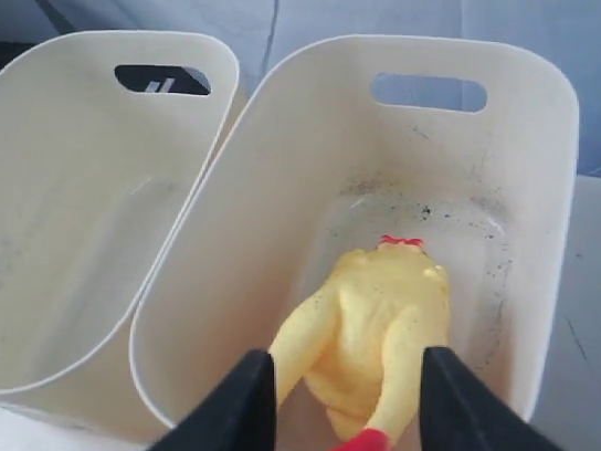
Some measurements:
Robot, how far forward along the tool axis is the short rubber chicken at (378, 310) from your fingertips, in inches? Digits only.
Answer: 6.0
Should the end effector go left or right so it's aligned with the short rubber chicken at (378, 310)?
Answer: right
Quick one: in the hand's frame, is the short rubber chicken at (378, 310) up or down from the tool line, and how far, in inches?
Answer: down by 2.4
